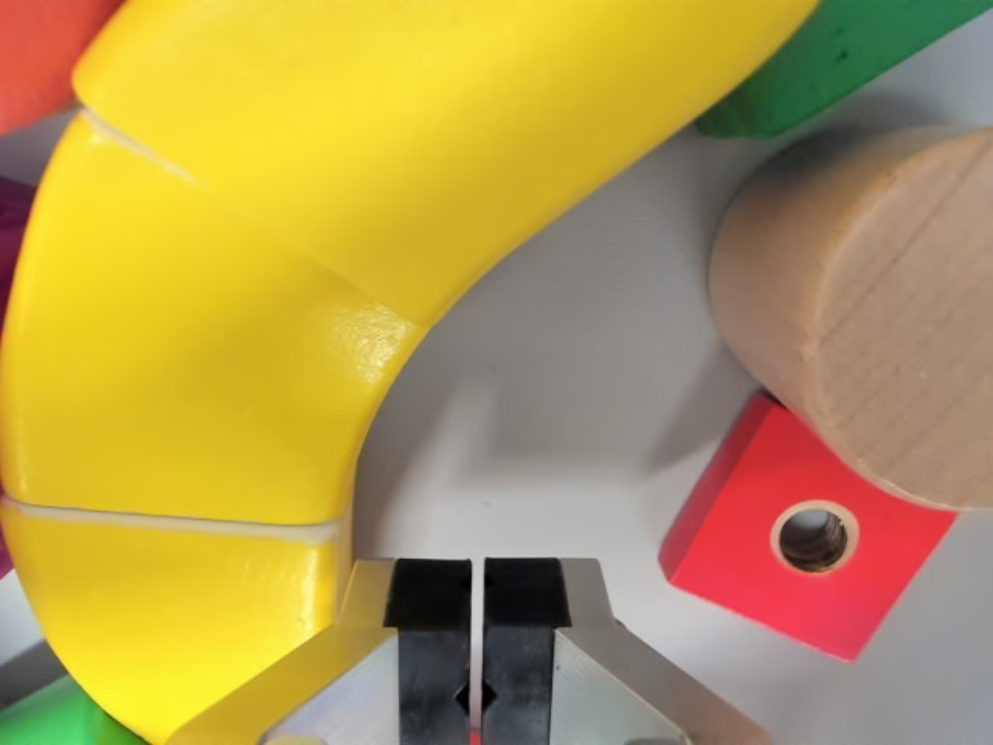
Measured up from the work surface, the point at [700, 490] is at zero inches.
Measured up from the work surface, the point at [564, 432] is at zero inches.
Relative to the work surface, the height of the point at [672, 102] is two inches.
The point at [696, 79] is two inches above the work surface.
